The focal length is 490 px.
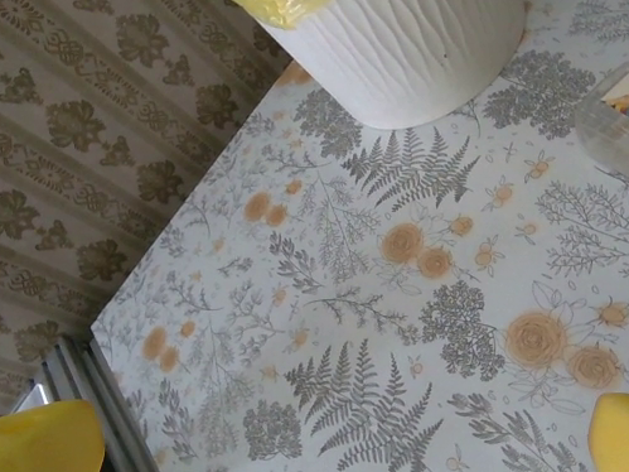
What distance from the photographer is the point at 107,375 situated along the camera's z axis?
63.3 centimetres

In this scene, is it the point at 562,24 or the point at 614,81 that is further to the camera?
the point at 562,24

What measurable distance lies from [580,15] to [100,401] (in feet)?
2.205

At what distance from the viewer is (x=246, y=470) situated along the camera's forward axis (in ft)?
1.426

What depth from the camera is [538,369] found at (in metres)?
0.329

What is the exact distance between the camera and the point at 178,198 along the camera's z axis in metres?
0.763

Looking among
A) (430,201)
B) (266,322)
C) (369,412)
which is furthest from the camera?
(266,322)

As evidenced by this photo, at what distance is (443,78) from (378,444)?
1.053 feet

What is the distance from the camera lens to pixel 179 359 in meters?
0.555

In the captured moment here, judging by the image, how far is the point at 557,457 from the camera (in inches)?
11.79

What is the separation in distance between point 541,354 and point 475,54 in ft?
0.890

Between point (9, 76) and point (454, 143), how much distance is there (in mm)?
511

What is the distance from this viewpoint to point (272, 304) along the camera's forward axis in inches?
19.99

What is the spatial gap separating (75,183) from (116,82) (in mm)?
145

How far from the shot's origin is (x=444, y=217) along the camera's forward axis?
432 millimetres

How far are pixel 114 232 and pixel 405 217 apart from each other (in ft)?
1.505

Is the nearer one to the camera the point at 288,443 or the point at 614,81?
the point at 614,81

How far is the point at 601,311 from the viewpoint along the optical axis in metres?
0.322

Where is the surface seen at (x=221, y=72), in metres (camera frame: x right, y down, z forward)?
(-0.137, -0.240, 0.730)

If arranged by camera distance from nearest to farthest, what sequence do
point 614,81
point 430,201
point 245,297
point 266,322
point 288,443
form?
point 614,81
point 288,443
point 430,201
point 266,322
point 245,297

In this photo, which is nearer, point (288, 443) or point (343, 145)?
point (288, 443)

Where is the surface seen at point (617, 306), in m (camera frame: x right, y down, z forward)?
(0.203, 0.047, 0.318)

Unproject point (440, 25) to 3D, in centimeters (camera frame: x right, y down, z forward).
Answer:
(10.6, -17.6, 40.6)
